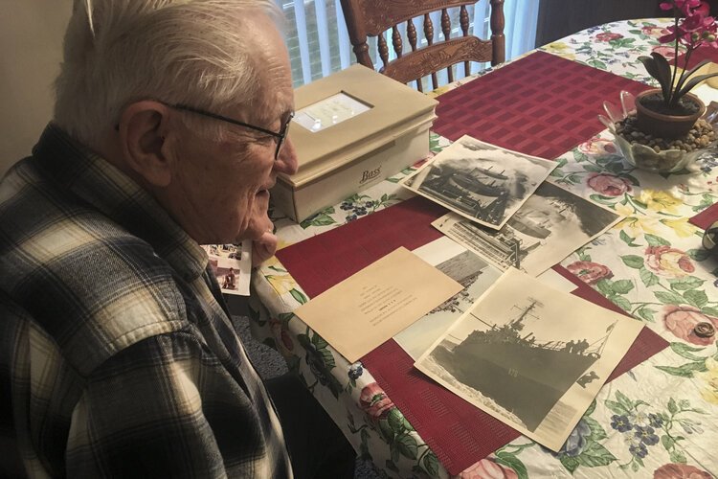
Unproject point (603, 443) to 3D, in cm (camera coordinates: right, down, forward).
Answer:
(28, 23, 64)

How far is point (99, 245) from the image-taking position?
560 mm

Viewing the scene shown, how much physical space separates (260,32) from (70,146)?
25 cm

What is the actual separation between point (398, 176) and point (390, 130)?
11cm

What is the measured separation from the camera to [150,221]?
643 millimetres

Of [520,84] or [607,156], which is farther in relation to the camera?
[520,84]

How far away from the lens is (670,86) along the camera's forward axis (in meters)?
1.01

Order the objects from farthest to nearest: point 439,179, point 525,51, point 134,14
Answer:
1. point 525,51
2. point 439,179
3. point 134,14

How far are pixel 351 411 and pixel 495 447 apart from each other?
0.66ft

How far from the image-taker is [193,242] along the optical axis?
2.23 feet

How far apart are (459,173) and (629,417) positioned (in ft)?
1.82

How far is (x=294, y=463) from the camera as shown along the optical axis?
3.22 ft

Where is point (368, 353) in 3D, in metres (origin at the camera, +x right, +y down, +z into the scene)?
(0.01, 0.16, 0.76)

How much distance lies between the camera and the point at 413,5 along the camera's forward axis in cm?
152

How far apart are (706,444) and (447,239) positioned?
467mm

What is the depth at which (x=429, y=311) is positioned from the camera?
0.82 meters

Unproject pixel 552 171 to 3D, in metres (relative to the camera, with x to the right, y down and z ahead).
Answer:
(0.38, -0.13, 1.08)

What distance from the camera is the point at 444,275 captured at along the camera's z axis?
0.88 metres

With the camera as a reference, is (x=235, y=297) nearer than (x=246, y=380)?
No

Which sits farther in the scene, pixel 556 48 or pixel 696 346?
pixel 556 48

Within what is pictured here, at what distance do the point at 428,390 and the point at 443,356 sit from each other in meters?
0.06

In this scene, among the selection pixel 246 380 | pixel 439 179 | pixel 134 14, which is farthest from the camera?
pixel 439 179

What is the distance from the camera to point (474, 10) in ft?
8.22
